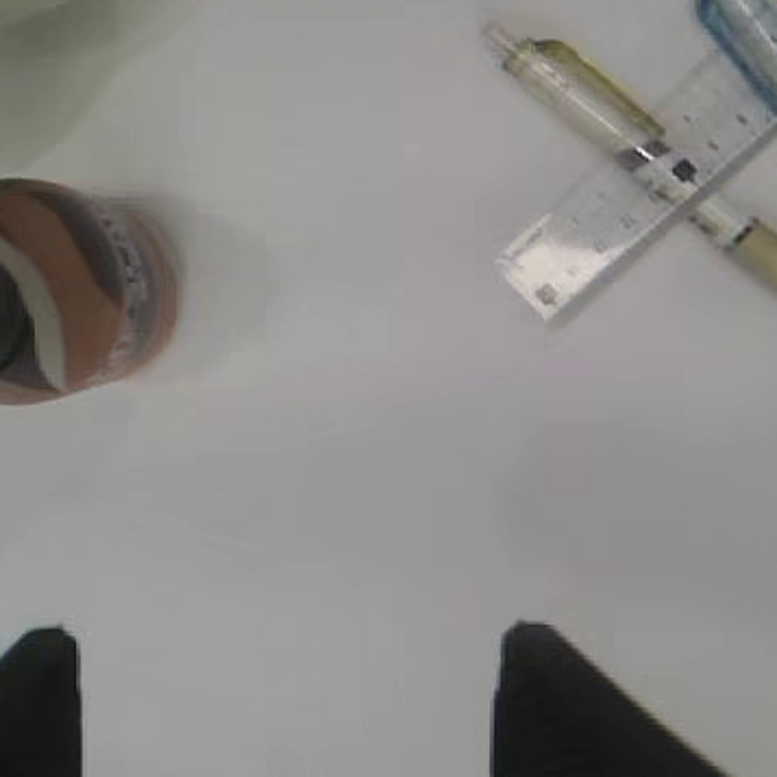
With the gripper as reference, the pen at pixel (566,85) sits to the right.
The axial distance from the jaws to the pen at pixel (566,85) is 8.7 inches.
